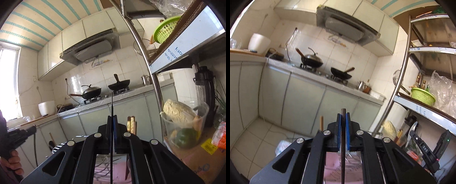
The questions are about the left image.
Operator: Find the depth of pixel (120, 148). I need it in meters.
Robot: 0.066 m
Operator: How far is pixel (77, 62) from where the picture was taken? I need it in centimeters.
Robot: 146.4 cm
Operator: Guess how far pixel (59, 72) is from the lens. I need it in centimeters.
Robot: 144.0 cm
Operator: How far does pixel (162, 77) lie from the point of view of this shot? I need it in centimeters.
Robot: 80.9 cm
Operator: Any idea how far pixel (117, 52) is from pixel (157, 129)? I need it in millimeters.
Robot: 1351 mm
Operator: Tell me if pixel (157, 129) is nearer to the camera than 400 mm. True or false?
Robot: false
